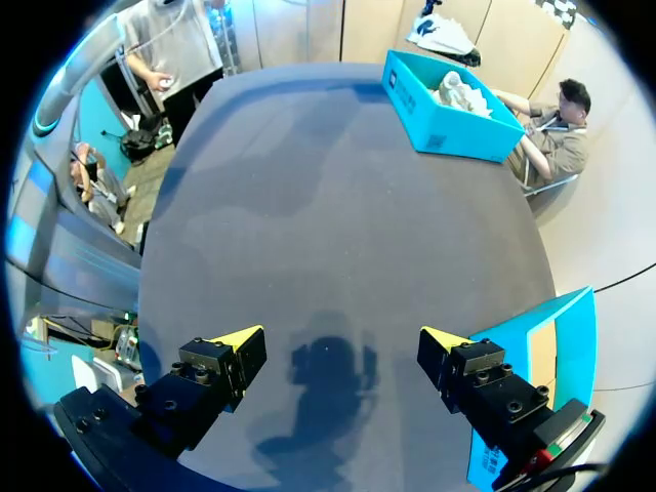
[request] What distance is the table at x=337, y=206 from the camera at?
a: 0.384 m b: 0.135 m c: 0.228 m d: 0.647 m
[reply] a
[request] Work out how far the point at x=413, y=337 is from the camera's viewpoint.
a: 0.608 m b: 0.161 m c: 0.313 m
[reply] c
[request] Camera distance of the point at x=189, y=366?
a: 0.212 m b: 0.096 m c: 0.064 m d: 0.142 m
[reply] c
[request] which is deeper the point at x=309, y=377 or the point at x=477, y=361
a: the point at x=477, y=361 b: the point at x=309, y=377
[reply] b
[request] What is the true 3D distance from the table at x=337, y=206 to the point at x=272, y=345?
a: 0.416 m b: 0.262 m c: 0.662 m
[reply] b
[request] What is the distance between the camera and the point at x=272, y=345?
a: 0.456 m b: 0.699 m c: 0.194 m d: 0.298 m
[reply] d
